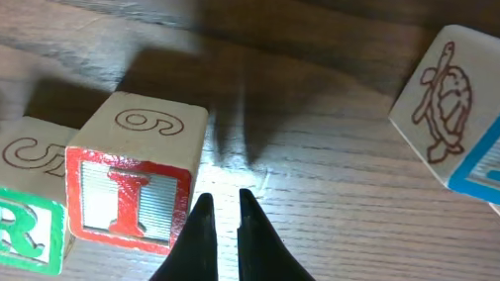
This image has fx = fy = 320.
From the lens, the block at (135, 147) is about 78mm away.
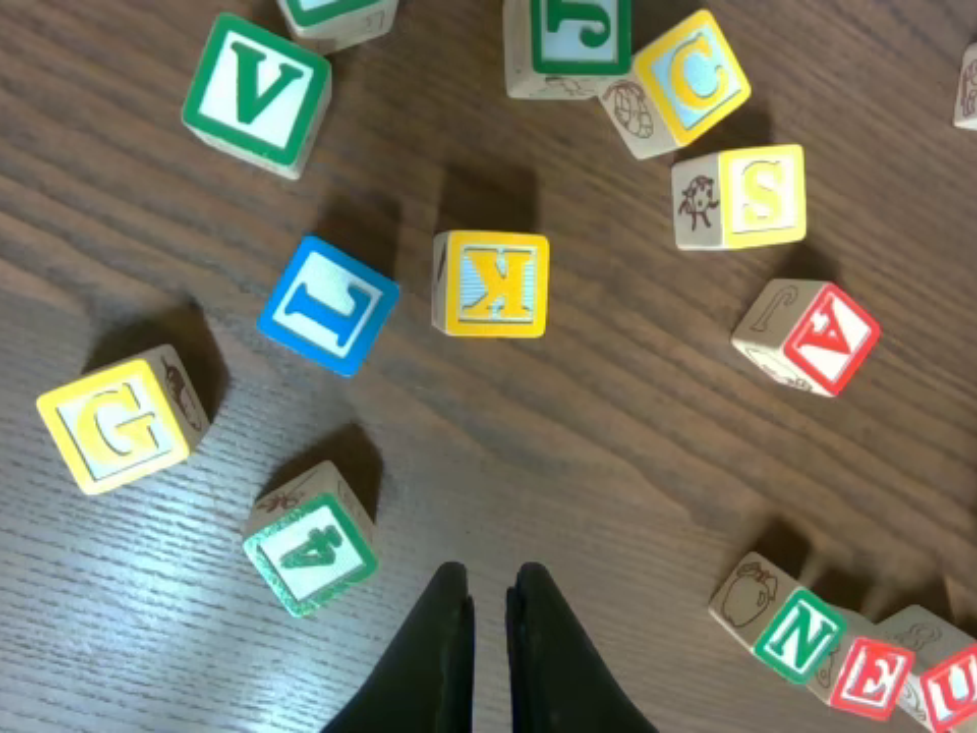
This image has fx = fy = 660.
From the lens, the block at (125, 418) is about 175mm away.
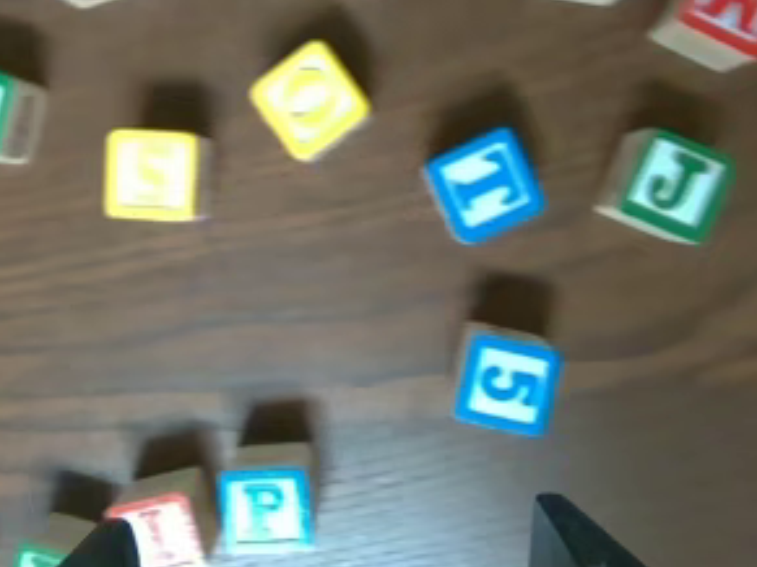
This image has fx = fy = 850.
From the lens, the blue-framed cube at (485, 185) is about 279mm away.
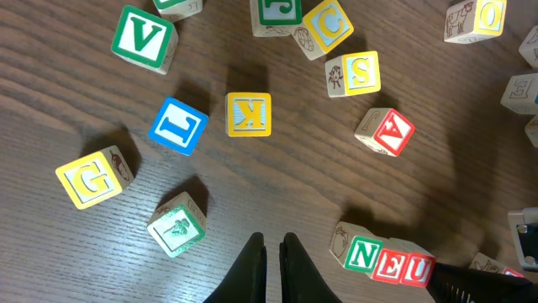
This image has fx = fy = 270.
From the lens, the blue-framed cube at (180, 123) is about 179mm away.
